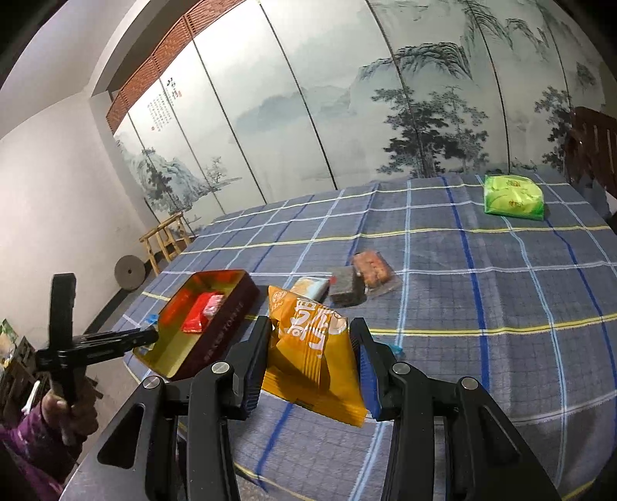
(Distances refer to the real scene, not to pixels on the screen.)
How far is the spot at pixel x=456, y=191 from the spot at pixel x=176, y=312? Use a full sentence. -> The segment joining the spot at pixel x=456, y=191 and the spot at pixel x=176, y=312 has a length of 699 mm.
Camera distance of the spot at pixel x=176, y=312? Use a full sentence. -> In this image, the depth of the spot at pixel x=176, y=312 is roughly 442 mm.
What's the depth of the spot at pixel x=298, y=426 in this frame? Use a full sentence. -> The distance from the camera to the spot at pixel x=298, y=426 is 212 mm.
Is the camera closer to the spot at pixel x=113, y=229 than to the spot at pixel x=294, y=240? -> No
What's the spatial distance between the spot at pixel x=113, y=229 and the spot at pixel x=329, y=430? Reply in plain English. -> Straight-line distance, the spot at pixel x=113, y=229 to the spot at pixel x=329, y=430: 3519 mm.
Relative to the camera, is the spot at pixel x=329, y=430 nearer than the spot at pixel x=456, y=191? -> Yes
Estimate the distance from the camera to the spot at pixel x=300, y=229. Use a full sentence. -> The depth of the spot at pixel x=300, y=229 is 589 mm.
